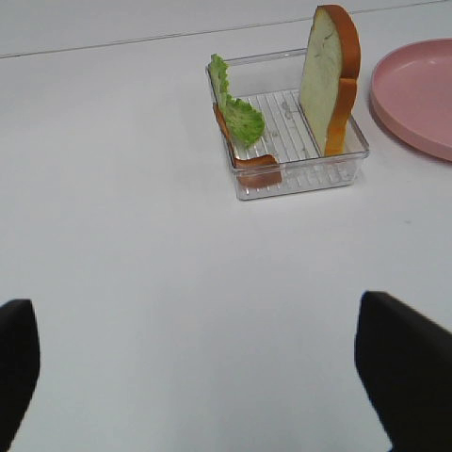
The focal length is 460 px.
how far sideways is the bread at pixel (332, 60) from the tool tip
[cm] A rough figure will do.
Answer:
14 to the right
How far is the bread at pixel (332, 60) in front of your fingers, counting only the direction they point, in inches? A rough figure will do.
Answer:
14
